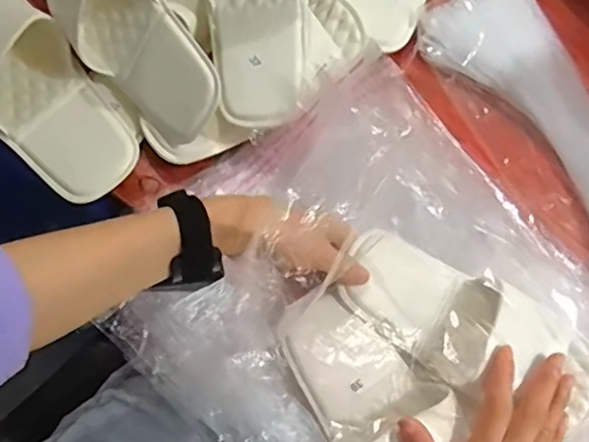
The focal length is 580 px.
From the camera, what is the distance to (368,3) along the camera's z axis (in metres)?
0.626

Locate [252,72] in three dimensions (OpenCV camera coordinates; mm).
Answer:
(-39, -126, 530)

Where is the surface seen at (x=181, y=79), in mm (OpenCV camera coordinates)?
(-98, -117, 513)

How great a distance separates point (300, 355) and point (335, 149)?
7.12 inches

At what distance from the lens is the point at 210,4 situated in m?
0.549

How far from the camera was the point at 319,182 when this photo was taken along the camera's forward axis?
520mm

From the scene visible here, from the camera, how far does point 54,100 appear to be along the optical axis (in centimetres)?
55.4

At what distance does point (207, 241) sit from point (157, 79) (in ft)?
0.694

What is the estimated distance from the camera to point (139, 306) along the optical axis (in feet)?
1.532

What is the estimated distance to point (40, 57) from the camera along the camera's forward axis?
22.85 inches

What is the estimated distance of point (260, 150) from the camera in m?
0.535

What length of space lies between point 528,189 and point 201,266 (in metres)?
0.340

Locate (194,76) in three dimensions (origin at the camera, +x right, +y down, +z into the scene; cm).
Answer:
(-8.5, -11.7, 50.3)

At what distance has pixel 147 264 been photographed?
36.5cm

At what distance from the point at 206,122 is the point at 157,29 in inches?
3.59

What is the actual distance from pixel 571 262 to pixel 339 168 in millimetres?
220

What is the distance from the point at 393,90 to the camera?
19.22 inches
